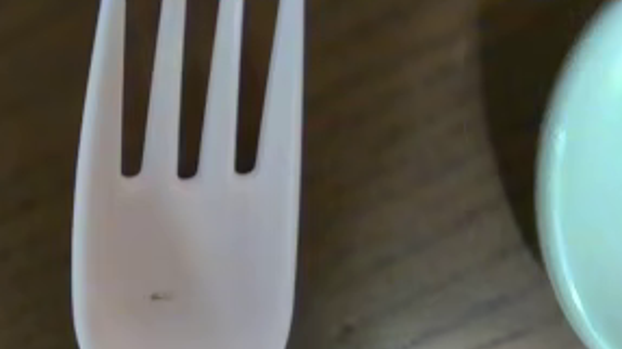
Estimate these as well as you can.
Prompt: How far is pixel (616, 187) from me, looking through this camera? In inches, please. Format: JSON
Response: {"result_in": 3.1}

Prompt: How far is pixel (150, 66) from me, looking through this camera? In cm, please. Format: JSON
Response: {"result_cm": 7.6}

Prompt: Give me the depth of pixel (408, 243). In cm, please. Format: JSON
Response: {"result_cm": 8.7}

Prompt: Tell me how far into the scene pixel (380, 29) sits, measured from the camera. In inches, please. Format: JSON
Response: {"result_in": 3.1}

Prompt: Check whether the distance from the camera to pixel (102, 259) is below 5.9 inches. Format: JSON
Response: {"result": true}

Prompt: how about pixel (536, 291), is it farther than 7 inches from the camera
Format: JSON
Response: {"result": false}

